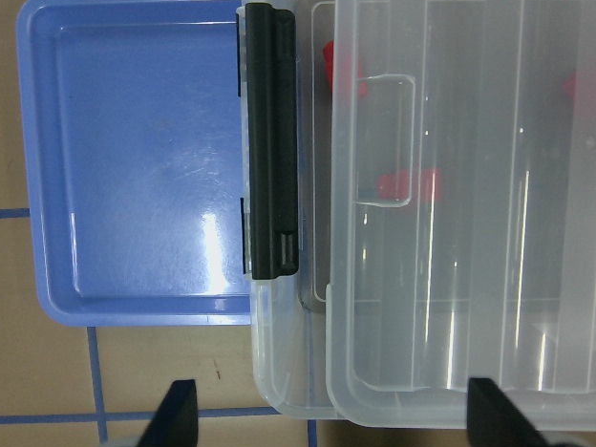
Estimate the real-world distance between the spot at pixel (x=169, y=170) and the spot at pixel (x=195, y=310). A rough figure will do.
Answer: about 151 millimetres
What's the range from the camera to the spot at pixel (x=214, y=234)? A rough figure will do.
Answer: about 474 millimetres
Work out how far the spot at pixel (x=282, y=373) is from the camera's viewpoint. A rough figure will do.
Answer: about 325 millimetres
